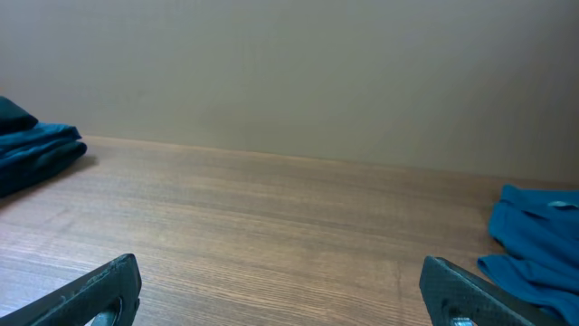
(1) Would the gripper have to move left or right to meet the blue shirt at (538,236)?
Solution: Right
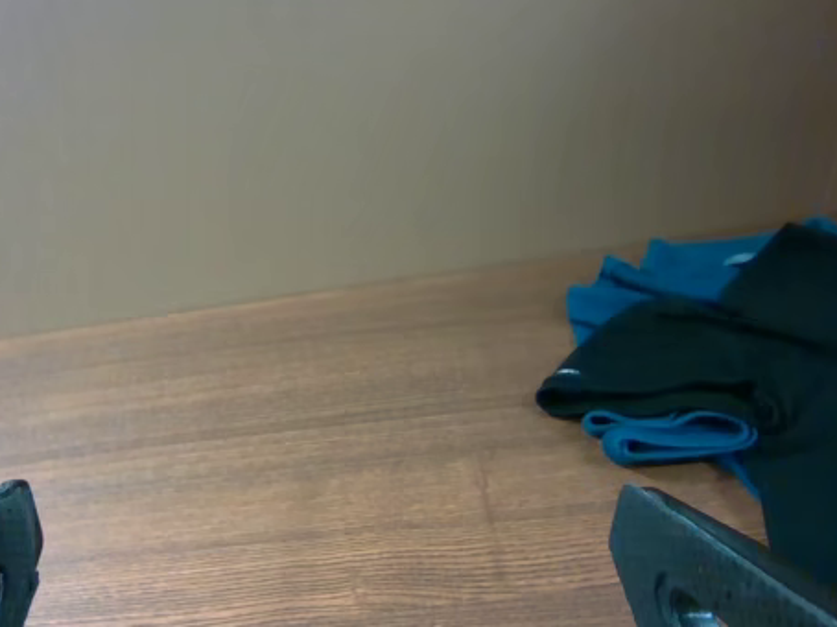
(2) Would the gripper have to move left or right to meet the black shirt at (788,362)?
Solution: Right
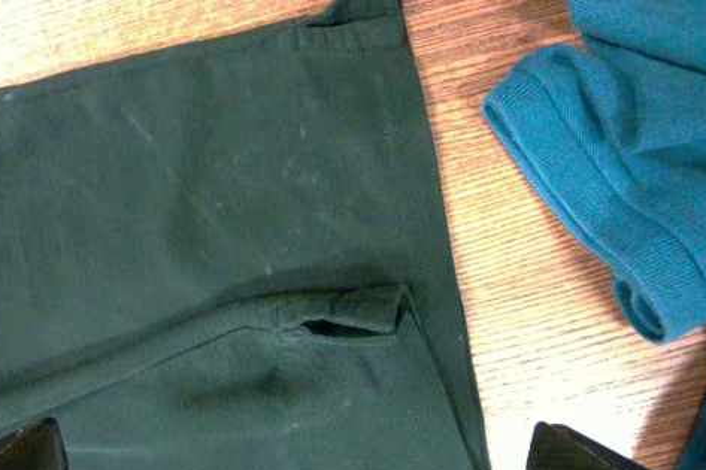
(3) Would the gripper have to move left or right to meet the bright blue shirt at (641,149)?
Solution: Right
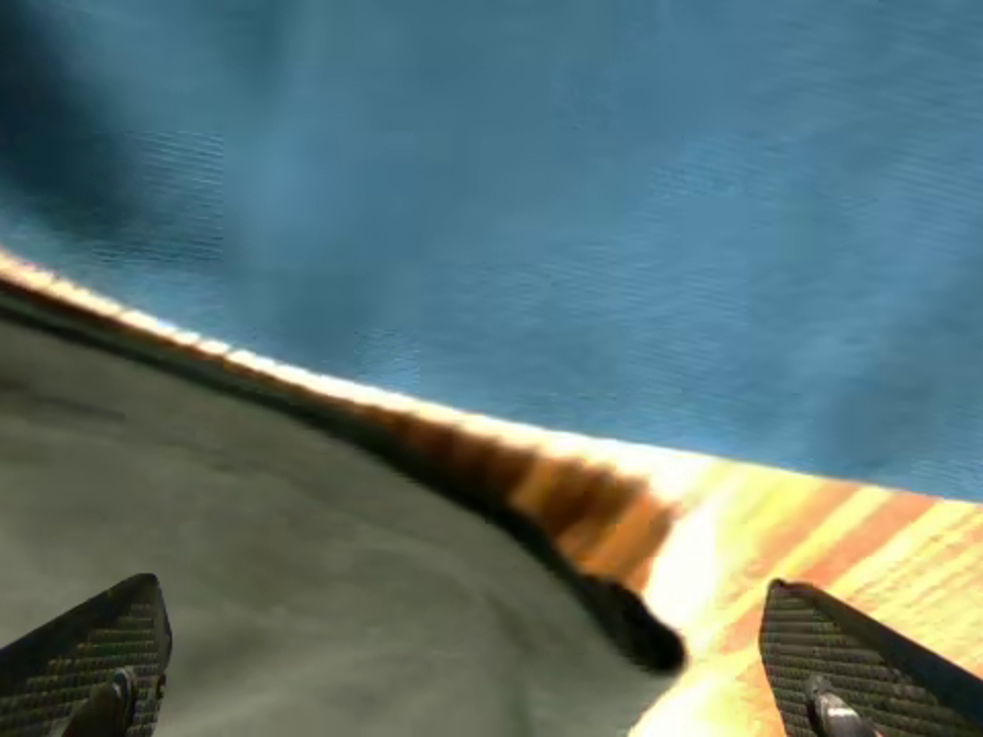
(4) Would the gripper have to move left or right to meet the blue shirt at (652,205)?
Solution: Right
